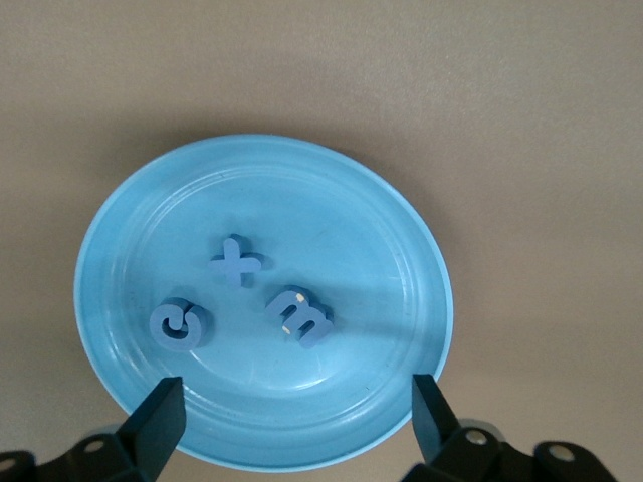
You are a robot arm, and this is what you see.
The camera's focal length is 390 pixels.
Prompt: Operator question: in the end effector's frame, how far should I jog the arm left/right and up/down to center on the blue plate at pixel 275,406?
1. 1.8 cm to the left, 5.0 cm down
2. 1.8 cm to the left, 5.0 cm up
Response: 1. 1.8 cm to the left, 5.0 cm down

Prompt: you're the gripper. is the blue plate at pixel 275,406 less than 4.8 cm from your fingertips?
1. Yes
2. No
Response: 2. No

